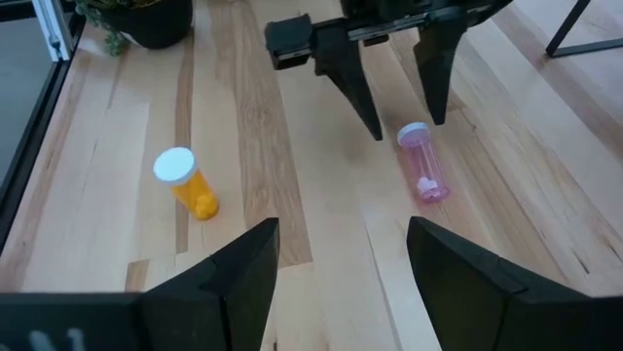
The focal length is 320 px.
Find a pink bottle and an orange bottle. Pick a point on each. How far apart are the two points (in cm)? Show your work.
Pink bottle: at (414, 135), depth ≈ 25.8 cm
Orange bottle: at (176, 170), depth ≈ 19.9 cm
Difference in the image plane ≈ 17.1 cm
Depth difference = 25.8 - 19.9 = 5.9 cm
Straight-line distance = √(difference in the image plane² + depth difference²) = √(17.1² + 5.9²) = 18.1 cm
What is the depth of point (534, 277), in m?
0.065
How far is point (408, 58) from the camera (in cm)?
34.2
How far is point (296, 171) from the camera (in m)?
0.268
